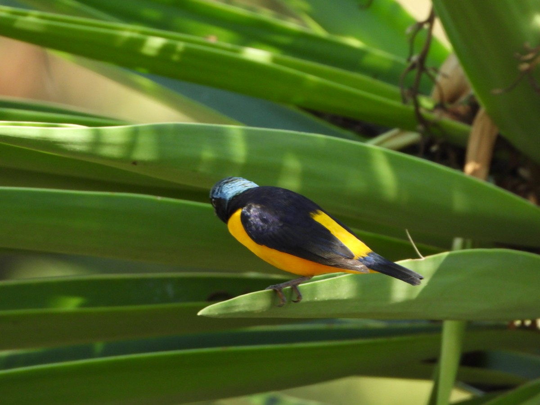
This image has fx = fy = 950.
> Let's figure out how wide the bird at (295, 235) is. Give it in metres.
0.041
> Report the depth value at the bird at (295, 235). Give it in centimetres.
40.2
